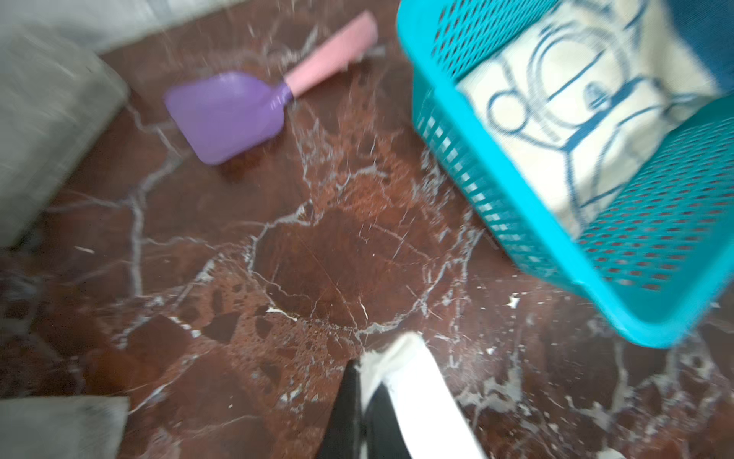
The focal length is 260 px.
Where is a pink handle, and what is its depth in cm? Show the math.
Pixel: (355, 39)
Endpoints: (290, 88), (376, 22)
Size in the image = sqrt((376 - 290)^2 + (88 - 22)^2) = 108 px
Actual size: about 10.1 cm
Depth = focal length * actual size / size in the image = 260 * 10.1 / 108 = 24.3 cm
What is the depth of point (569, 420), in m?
0.243
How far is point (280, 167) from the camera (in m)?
0.246
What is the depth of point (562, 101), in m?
0.273
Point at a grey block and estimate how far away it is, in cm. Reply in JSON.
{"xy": [62, 91], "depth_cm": 19.9}
